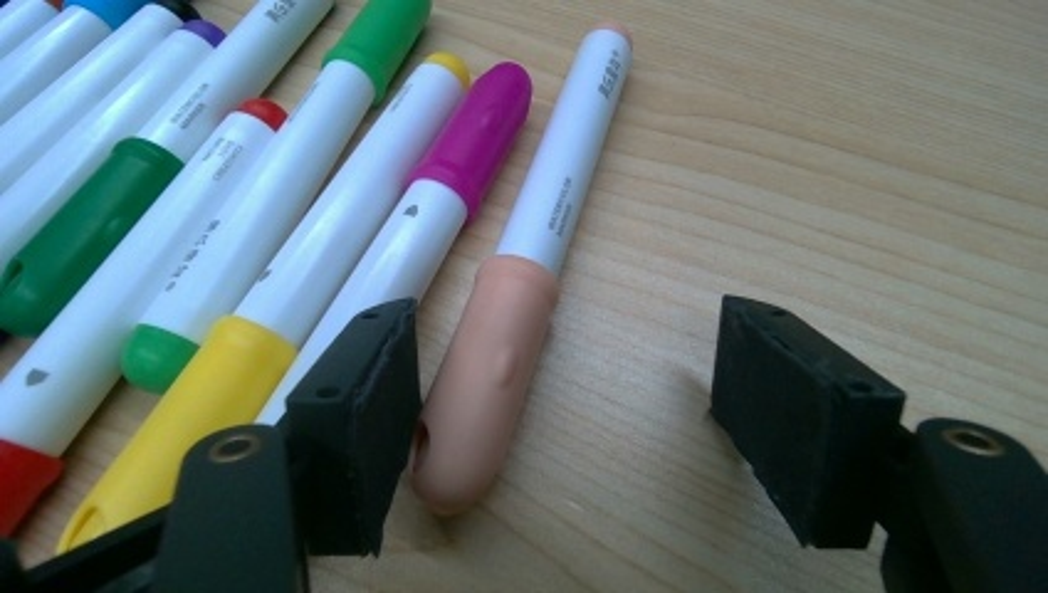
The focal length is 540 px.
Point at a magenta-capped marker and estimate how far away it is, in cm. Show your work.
Position in the image: (460, 164)
Endpoints: (453, 113), (508, 151)
Span in pixels = √((508 - 453)² + (151 - 113)²) = 67 px
Real span ≈ 1.6 cm
Distance from the camera = focal length · real span / span in pixels = 540 · 1.6 / 67 = 12.9 cm
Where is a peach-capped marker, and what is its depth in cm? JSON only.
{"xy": [475, 401], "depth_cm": 9.4}
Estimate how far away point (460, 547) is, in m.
0.095
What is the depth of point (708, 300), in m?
0.121
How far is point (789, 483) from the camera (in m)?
0.072
